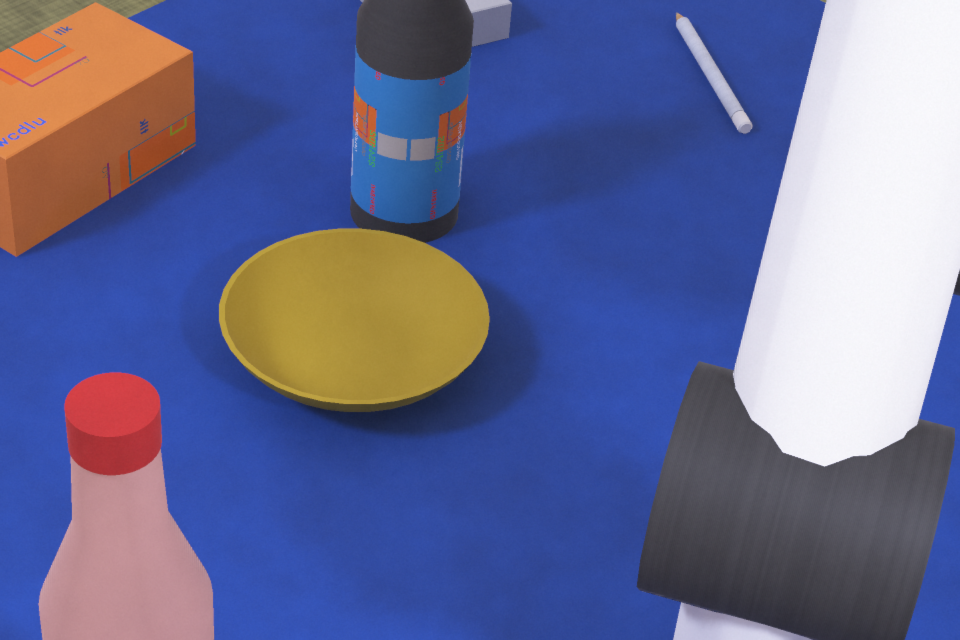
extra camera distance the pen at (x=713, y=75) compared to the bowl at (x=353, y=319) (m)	0.19
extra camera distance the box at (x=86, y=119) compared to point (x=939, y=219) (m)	0.39
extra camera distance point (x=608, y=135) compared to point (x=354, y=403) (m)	0.24
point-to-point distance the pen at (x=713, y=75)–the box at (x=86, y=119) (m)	0.40
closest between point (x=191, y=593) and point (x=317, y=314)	point (x=191, y=593)
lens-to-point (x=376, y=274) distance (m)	1.01
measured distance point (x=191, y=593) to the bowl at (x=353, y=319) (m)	0.35
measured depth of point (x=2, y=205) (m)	1.00
